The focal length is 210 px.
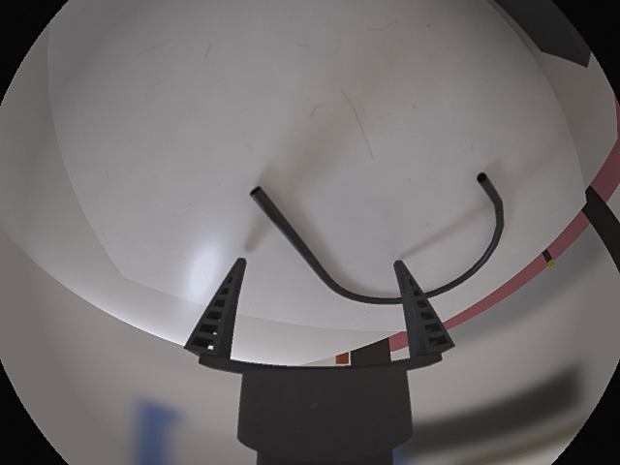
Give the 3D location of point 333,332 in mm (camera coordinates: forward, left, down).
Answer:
(280, -35, 147)

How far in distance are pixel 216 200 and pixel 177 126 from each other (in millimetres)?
46

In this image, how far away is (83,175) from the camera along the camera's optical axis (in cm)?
8.5

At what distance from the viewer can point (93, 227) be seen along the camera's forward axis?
0.13 metres

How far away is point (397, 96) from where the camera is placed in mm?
65

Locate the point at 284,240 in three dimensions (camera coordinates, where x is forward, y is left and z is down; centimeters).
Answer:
(13.0, 1.6, 0.5)

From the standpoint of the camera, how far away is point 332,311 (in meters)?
0.21

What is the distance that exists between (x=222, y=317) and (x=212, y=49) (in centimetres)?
12.7

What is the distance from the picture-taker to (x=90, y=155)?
0.246 ft

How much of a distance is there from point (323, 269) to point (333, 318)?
0.12 meters

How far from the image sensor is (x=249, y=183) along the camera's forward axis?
3.89 inches

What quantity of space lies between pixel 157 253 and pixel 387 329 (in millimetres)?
308

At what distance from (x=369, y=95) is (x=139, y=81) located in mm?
103

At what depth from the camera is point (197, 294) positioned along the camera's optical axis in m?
0.20

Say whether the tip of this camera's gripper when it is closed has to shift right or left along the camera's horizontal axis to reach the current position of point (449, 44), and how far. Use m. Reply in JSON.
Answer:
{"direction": "right", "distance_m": 0.046}

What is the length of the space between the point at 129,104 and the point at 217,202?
7.6cm

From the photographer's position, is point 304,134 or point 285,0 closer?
point 285,0

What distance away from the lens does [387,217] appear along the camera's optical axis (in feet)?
0.37

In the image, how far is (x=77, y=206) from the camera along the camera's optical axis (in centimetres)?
10.7

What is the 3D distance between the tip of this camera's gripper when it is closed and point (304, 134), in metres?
0.09

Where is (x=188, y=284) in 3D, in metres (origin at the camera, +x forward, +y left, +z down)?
(0.186, 0.126, 0.054)

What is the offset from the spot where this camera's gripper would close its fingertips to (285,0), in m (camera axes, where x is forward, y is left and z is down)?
(-0.102, 0.017, -0.100)
